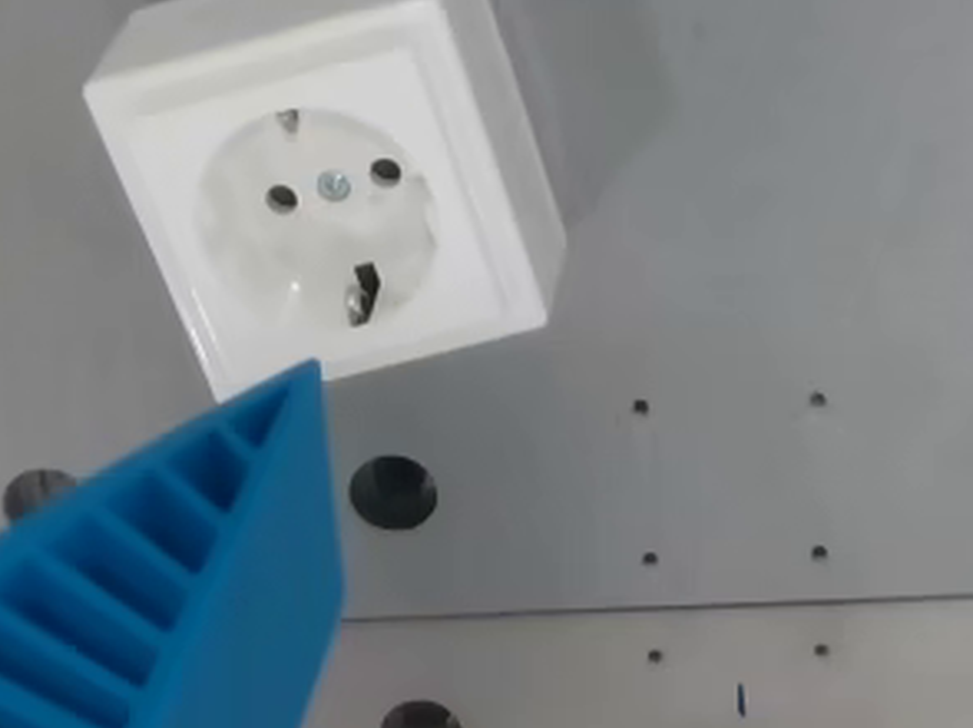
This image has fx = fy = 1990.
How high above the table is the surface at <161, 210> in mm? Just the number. 47
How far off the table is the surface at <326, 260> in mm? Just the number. 35
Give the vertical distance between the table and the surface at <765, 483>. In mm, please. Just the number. 0
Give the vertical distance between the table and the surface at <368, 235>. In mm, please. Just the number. 33
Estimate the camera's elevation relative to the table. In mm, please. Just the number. 362
